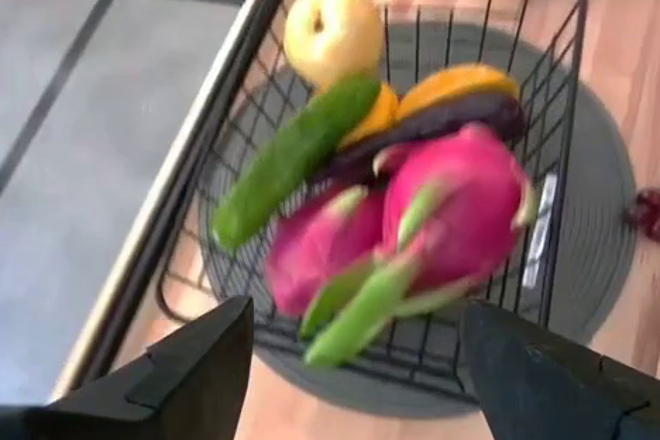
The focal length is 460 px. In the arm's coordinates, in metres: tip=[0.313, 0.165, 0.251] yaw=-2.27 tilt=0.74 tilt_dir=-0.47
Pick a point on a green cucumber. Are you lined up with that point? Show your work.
Green cucumber: pixel (286, 160)
Spot straight below the gripper: (410, 386)
Gap right in the image ≈ -0.067 m
Gap up in the image ≈ 0.140 m
Image right, in the arm's axes = (cos(yaw), sin(yaw)) = (cos(-2.27), sin(-2.27)) = (-0.644, -0.765)
Image up, in the arm's axes = (-sin(yaw), cos(yaw)) = (0.765, -0.644)
Move = gap right × image right + gap up × image up = -0.067 × (-0.644, -0.765) + 0.140 × (0.765, -0.644) = (0.150, -0.039) m
New position = tip + move = (0.313, 0.165) + (0.150, -0.039) = (0.463, 0.126) m
Length of the move = √(0.150² + (-0.039)²) = 0.155 m
Lined up (within 0.02 m)? 0.155 ≥ 0.02, so no
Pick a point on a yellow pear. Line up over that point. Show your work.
Yellow pear: pixel (332, 33)
Spot straight below the gripper: (410, 386)
Gap right in the image ≈ -0.033 m
Gap up in the image ≈ 0.231 m
Image right, in the arm's axes = (cos(yaw), sin(yaw)) = (cos(-2.27), sin(-2.27)) = (-0.644, -0.765)
Image up, in the arm's axes = (-sin(yaw), cos(yaw)) = (0.765, -0.644)
Move = gap right × image right + gap up × image up = -0.033 × (-0.644, -0.765) + 0.231 × (0.765, -0.644) = (0.198, -0.124) m
New position = tip + move = (0.313, 0.165) + (0.198, -0.124) = (0.511, 0.041) m
Length of the move = √(0.198² + (-0.124)²) = 0.234 m
Lined up already (within 0.02 m)? 0.234 ≥ 0.02, so no
